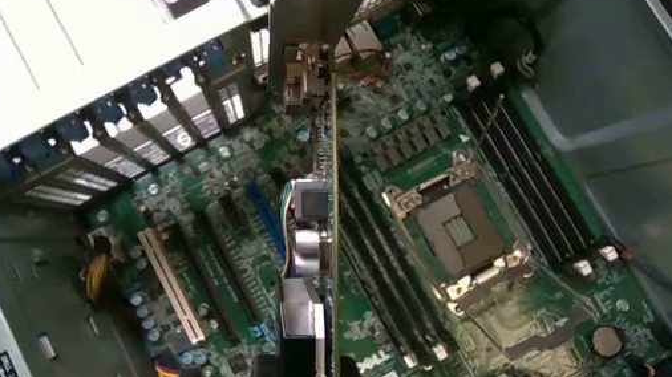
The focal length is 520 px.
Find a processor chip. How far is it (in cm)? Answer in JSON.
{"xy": [457, 227], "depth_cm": 37.3}
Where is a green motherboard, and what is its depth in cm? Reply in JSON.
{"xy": [440, 183], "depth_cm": 37.7}
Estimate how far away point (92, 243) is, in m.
0.355
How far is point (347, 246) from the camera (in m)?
0.373
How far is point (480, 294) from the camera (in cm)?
36.3
